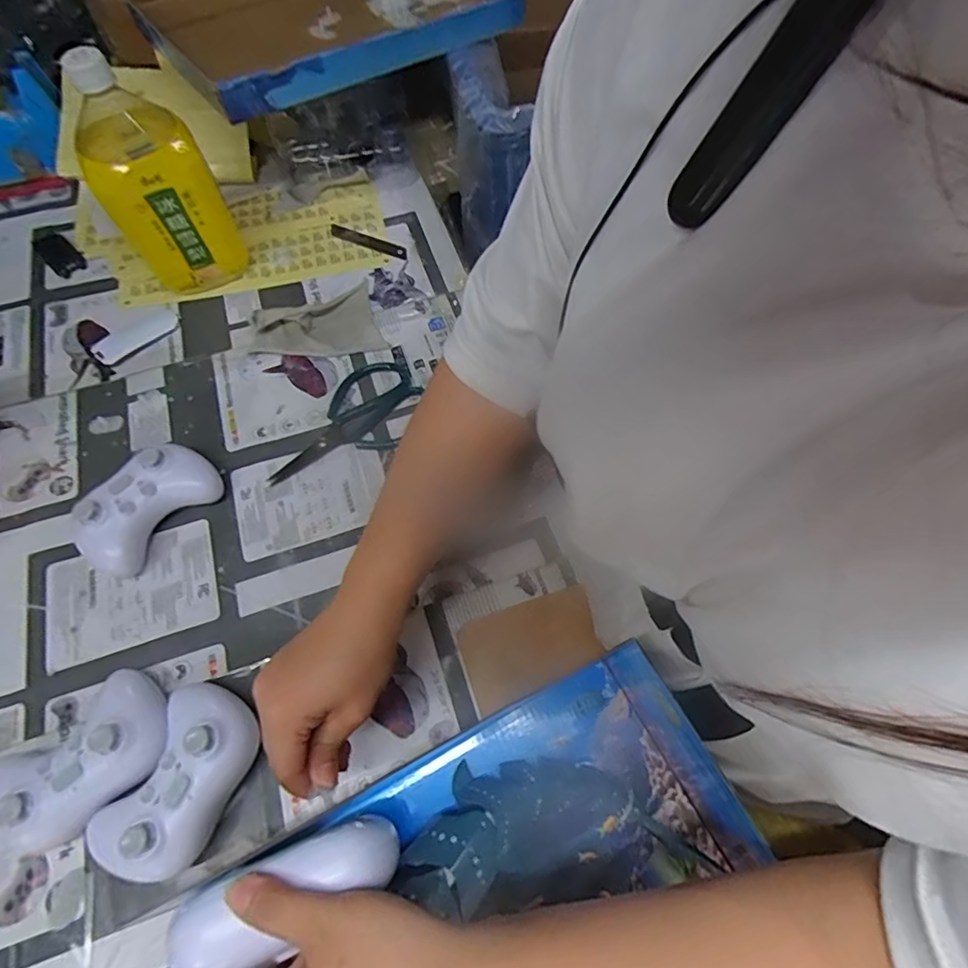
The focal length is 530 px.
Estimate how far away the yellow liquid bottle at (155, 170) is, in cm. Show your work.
Edges: (83, 46), (205, 290)
Real span ≈ 25.0 cm
Span in pixels = √((205 - 83)² + (290 - 46)²) = 273 px
Distance from the camera = focal length · real span / span in pixels = 530 · 25.0 / 273 = 48.5 cm
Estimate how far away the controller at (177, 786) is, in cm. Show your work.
Edges: (235, 694), (118, 879)
Real span ≈ 14.3 cm
Span in pixels = √((235 - 118)² + (879 - 694)²) = 219 px
Distance from the camera = focal length · real span / span in pixels = 530 · 14.3 / 219 = 34.6 cm
